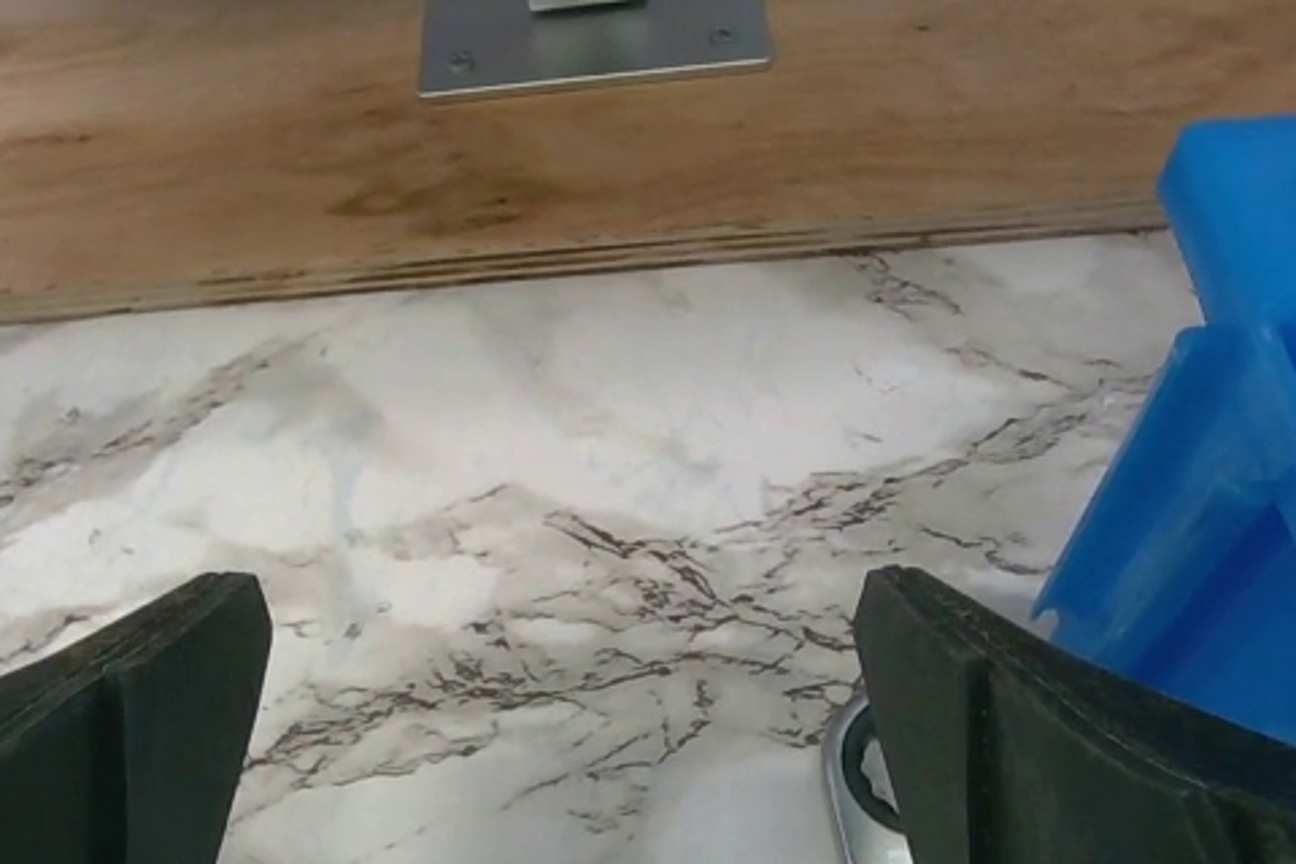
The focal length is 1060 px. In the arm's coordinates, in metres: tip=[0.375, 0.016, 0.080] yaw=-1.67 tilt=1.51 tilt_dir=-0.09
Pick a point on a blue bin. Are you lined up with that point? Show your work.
Blue bin: pixel (1256, 568)
Going straight down, the gripper lands at: (604, 769)
Error right in the picture ≈ 0.082 m
Error up in the picture ≈ -0.012 m (measured in the arm's xy plane; from this camera angle, the point appears above the landing spot)
Picture right, in the arm's axes = (cos(yaw), sin(yaw)) = (cos(-1.67), sin(-1.67)) = (-0.099, -0.995)
Picture up, in the arm's axes = (-sin(yaw), cos(yaw)) = (0.995, -0.099)
Move = error right × picture right + error up × picture up = 0.082 × (-0.099, -0.995) + (-0.012) × (0.995, -0.099) = (-0.020, -0.080) m
Target = tip + move = (0.375, 0.016) + (-0.020, -0.080) = (0.355, -0.064) m
Length of the move = √((-0.020)² + (-0.080)²) = 0.082 m
Lined up (within 0.02 m)? 0.082 ≥ 0.02, so no
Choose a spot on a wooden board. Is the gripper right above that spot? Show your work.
Wooden board: pixel (152, 109)
Going straight down, the gripper lands at: (604, 769)
Error right in the picture ≈ -0.131 m
Error up in the picture ≈ 0.195 m
Picture right, in the arm's axes = (cos(yaw), sin(yaw)) = (cos(-1.67), sin(-1.67)) = (-0.099, -0.995)
Picture up, in the arm's axes = (-sin(yaw), cos(yaw)) = (0.995, -0.099)
Move = error right × picture right + error up × picture up = -0.131 × (-0.099, -0.995) + 0.195 × (0.995, -0.099) = (0.207, 0.111) m
Target = tip + move = (0.375, 0.016) + (0.207, 0.111) = (0.582, 0.127) m
Length of the move = √(0.207² + 0.111²) = 0.235 m
Lined up (within 0.02 m)? 0.235 ≥ 0.02, so no
